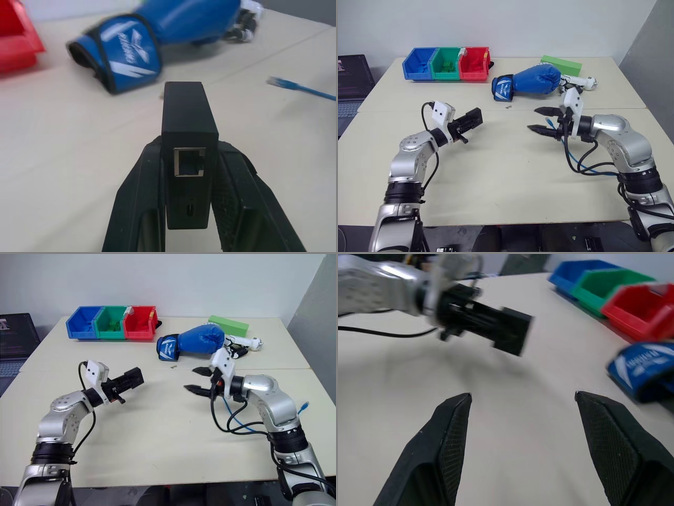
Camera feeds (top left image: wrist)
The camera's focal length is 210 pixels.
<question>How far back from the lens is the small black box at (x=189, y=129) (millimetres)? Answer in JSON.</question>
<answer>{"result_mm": 71}</answer>
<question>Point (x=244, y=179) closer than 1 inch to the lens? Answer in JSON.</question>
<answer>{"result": false}</answer>
